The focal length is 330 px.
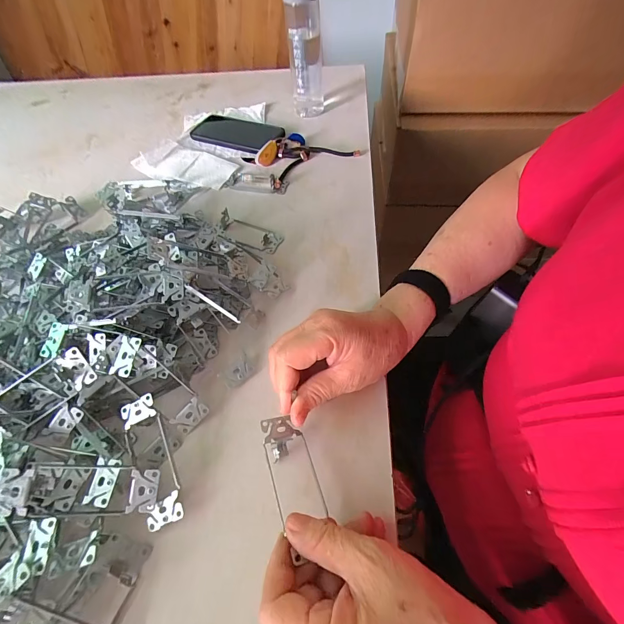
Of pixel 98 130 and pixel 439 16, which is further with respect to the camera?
pixel 98 130

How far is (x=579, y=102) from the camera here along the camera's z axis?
0.648 meters

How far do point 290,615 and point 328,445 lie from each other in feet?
0.410

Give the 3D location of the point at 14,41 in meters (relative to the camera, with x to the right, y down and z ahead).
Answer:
(-1.011, -0.921, 1.106)

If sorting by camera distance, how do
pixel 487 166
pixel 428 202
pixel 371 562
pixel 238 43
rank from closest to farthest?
pixel 371 562
pixel 487 166
pixel 428 202
pixel 238 43

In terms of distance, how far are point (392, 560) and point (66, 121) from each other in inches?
34.08

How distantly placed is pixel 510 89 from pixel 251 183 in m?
0.558

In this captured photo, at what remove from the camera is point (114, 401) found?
0.311 meters

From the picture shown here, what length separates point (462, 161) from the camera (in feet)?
2.528

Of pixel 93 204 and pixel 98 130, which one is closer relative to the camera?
pixel 93 204

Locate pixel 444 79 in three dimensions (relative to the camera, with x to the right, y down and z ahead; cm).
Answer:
(26.3, -46.2, 64.5)

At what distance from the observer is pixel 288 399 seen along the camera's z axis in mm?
271

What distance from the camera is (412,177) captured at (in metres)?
0.815

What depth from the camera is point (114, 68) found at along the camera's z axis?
3.938ft

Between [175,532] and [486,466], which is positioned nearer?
[175,532]

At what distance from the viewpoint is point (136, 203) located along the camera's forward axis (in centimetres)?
48.9

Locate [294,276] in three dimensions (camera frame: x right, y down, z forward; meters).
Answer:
(-0.022, -0.045, 0.412)

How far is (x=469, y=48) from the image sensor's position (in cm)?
58.9

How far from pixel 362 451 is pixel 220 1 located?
1.434m

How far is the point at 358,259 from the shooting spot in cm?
41.1

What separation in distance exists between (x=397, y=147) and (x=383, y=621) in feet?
2.683

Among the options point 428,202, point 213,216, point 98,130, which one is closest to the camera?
point 213,216

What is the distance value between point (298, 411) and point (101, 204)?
1.428 ft
